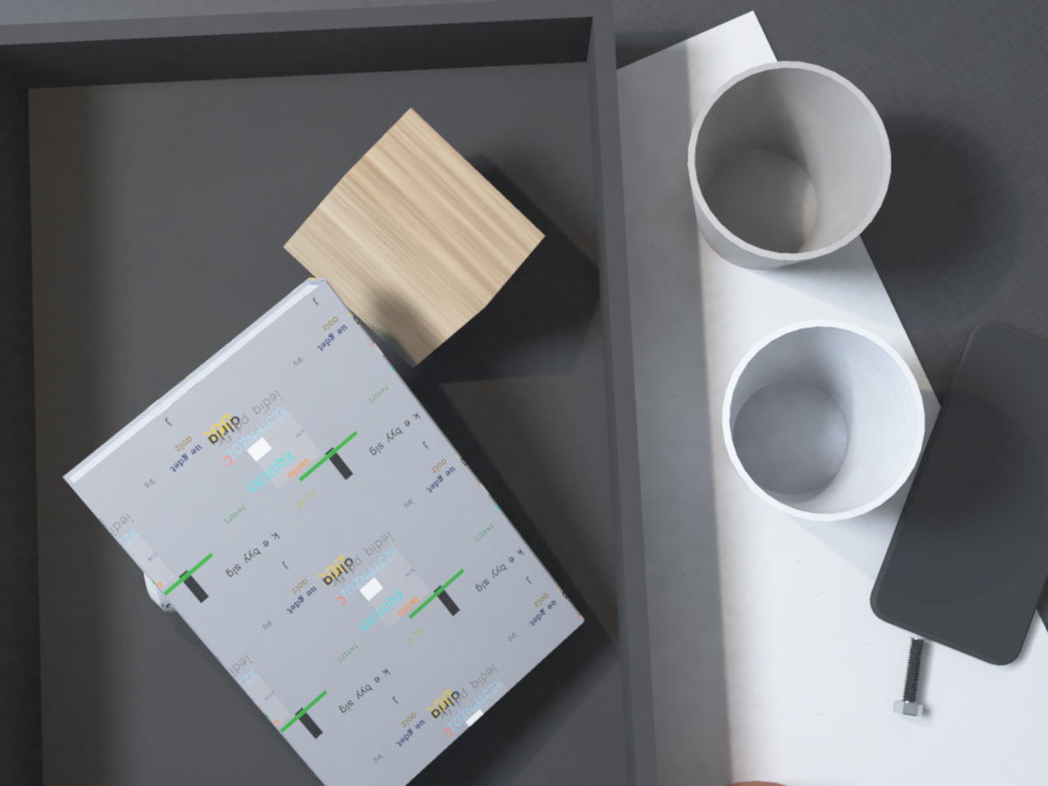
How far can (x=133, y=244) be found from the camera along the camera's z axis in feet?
2.895

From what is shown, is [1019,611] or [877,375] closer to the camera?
[877,375]

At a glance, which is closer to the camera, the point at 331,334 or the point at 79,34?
the point at 331,334

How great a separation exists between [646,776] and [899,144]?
343 millimetres

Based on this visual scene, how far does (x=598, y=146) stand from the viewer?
82.9 centimetres

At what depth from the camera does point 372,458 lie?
30.67 inches

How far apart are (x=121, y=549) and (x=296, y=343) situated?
0.570ft

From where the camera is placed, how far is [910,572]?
86.2 centimetres

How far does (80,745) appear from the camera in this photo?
856mm

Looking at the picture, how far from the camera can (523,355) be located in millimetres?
877

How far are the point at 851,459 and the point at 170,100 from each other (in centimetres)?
38.2

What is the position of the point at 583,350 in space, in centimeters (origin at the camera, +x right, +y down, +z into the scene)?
(3.0, -2.1, 87.8)

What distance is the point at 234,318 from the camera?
879 millimetres

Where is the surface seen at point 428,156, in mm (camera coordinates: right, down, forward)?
(-43, -107, 800)

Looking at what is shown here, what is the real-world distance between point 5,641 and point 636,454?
29.8 centimetres

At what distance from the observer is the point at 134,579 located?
0.865 meters

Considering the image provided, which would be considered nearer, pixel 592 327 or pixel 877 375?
pixel 877 375

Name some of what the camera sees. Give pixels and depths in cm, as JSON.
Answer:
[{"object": "block", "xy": [414, 239], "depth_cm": 78.2}]
